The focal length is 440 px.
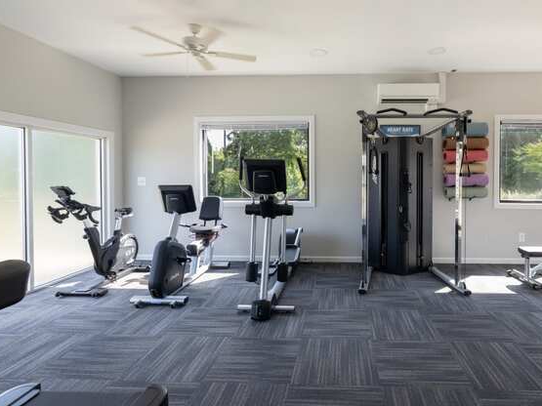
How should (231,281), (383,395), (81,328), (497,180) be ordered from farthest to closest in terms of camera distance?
(497,180)
(231,281)
(81,328)
(383,395)

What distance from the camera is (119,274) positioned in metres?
5.17

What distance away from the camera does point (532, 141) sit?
612cm

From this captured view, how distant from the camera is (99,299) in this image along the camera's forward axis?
4397 millimetres

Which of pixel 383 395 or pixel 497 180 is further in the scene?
pixel 497 180

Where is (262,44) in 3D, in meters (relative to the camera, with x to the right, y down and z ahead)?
(-0.10, -1.76, 4.82)

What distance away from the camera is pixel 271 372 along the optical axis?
2739 mm

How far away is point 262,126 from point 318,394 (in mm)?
4419

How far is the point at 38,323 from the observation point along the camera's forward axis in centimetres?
365

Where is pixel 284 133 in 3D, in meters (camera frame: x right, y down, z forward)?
(0.20, -1.01, 6.30)

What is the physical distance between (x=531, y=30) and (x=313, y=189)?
3084 mm

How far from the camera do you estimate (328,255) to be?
20.6 ft

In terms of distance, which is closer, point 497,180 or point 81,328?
point 81,328

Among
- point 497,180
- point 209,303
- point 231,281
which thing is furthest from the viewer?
point 497,180

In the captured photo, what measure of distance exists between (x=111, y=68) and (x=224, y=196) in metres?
2.34

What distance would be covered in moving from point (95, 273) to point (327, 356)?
147 inches

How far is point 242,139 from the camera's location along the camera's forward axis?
6363mm

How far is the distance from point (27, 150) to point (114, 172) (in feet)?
5.48

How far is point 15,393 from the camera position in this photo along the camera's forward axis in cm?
138

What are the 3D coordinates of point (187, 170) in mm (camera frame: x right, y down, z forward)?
(-1230, -479, 6344)

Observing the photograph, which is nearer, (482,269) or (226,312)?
(226,312)

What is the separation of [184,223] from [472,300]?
3.90 meters

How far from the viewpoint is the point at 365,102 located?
20.1 ft
